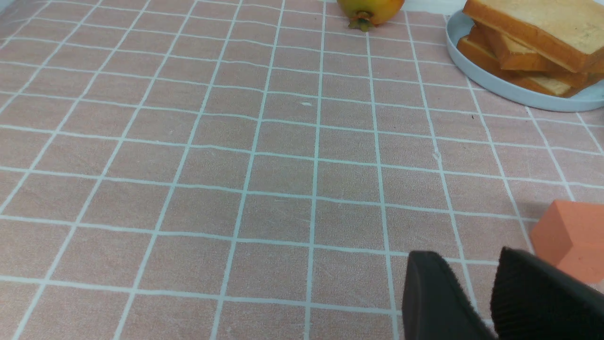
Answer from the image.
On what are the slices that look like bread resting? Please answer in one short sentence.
The slices are resting on a pale blue-grey plate.
Work out how far pixel (460, 255) is from the camera's viewpoint. In millimetres, please.
Approximately 272 millimeters
what's the real distance pixel (565, 126) to the orange block located at (571, 241)
In millimetres, please.
Approximately 177 millimeters
Say the depth of pixel (490, 241). In millimetres, please.
Approximately 283 millimeters
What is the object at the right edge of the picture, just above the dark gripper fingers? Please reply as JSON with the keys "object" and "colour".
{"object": "block", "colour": "orange"}
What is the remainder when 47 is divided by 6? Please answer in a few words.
The remainder is 5.
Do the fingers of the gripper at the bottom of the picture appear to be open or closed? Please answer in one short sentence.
The gripper appears to be closed or nearly closed, as its fingers are close together.
How far from the camera would you say the orange block located at (571, 241) is? In millimetres, please.
Approximately 246 millimeters
